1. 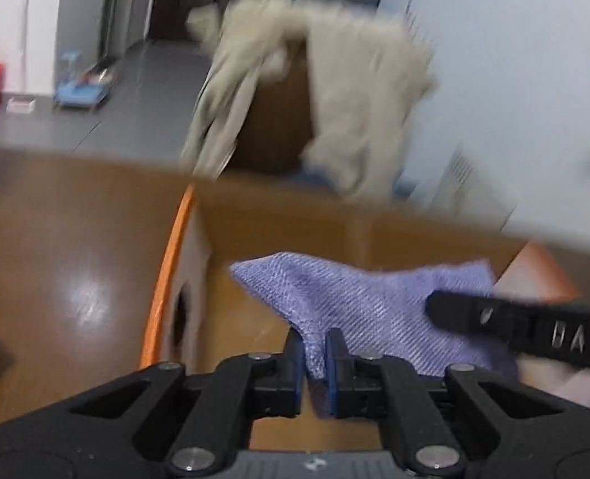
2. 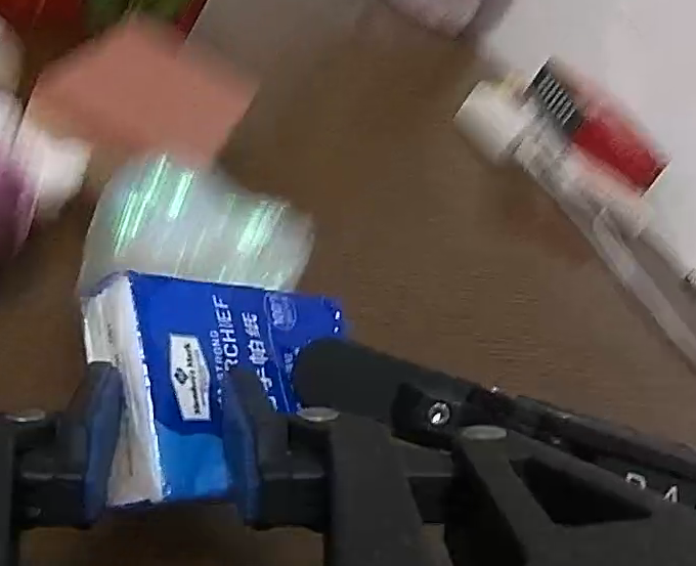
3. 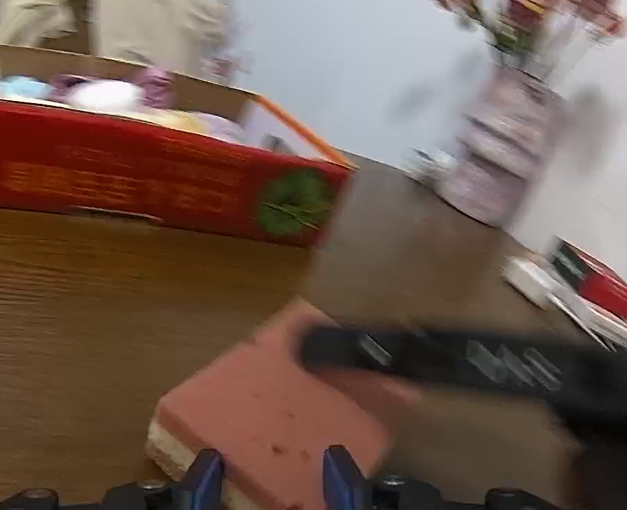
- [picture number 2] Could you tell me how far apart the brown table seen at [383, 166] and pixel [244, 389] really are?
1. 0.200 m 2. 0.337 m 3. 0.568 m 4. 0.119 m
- 2. 0.337 m
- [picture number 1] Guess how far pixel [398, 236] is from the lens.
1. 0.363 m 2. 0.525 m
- 1. 0.363 m
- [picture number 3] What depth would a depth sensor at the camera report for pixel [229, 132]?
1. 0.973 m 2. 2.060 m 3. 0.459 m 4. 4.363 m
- 3. 0.459 m
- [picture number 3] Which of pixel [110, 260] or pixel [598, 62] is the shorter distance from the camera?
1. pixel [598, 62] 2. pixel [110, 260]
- 2. pixel [110, 260]
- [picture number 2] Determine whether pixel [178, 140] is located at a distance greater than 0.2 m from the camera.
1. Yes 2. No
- 1. Yes
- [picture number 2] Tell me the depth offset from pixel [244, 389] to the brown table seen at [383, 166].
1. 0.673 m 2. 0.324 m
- 2. 0.324 m
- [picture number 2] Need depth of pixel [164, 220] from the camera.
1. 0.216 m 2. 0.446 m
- 1. 0.216 m
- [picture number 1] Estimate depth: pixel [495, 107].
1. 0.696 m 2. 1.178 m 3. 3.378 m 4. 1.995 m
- 2. 1.178 m
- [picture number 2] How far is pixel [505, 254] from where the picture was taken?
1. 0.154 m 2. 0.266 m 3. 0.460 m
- 3. 0.460 m
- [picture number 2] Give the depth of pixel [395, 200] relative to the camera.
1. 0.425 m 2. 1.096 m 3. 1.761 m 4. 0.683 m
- 1. 0.425 m
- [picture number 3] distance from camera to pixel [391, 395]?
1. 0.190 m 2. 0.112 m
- 1. 0.190 m
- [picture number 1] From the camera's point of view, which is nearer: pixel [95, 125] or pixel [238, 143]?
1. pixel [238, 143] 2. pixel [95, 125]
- 1. pixel [238, 143]
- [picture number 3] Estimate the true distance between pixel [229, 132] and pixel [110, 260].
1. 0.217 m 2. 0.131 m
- 1. 0.217 m
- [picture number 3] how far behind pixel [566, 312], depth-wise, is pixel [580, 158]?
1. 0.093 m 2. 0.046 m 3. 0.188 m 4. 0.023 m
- 3. 0.188 m
